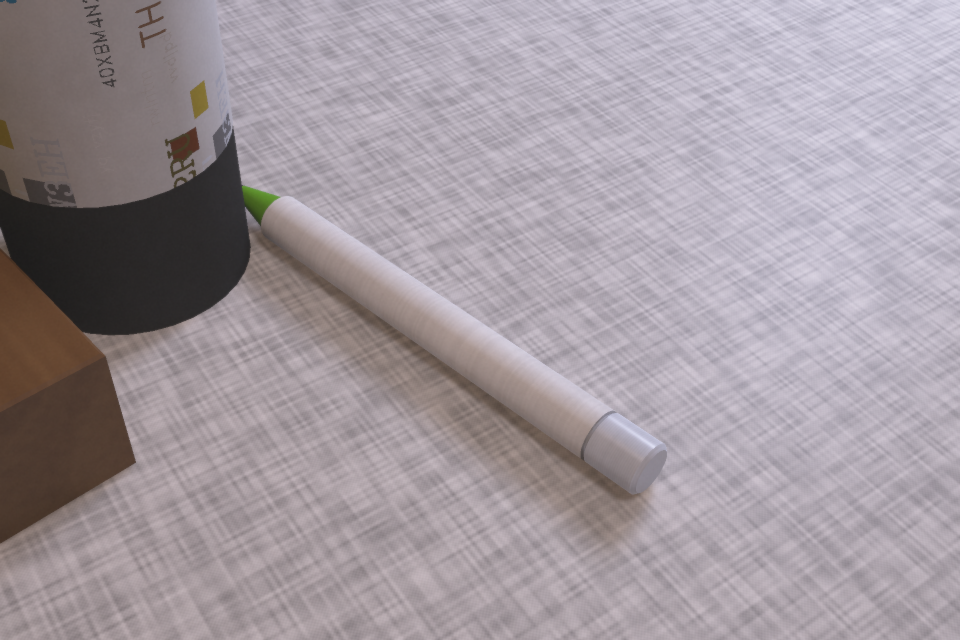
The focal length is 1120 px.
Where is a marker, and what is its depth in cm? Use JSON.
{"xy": [463, 343], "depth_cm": 26.3}
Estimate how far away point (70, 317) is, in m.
0.276
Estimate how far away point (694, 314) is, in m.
0.290
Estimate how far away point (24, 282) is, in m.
0.239
